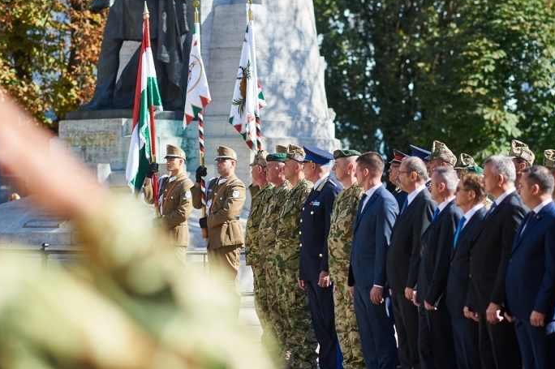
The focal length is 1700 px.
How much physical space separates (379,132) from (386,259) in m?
37.2

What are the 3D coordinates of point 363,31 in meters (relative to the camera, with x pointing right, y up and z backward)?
(2.52, 4.51, -50.08)

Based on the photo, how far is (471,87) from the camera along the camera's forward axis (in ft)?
139

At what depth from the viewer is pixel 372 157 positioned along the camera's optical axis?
12.5 m

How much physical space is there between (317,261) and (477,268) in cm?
377

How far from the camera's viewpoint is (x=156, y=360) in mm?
1813

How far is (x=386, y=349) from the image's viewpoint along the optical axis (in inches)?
490

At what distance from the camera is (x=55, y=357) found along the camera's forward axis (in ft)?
5.75

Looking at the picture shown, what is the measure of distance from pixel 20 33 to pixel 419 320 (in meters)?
32.5

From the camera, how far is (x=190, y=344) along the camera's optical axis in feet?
6.07

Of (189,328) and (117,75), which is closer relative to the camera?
(189,328)

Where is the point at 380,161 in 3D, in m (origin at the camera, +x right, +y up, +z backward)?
(0.76, 0.17, -12.55)

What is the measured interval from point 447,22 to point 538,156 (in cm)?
717

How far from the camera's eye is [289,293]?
15.0m

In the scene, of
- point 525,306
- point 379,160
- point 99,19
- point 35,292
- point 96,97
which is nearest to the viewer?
point 35,292

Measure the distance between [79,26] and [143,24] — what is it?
21159mm

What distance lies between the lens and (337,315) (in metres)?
13.3

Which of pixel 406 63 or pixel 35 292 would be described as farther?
pixel 406 63

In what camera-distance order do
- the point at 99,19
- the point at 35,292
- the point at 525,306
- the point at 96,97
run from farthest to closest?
1. the point at 99,19
2. the point at 96,97
3. the point at 525,306
4. the point at 35,292

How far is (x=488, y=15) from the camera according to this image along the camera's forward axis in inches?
1716

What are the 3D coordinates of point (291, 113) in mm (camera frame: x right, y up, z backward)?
(215, 1067, -25738)

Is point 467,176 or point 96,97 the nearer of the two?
point 467,176

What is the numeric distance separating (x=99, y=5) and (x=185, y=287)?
21.9 m
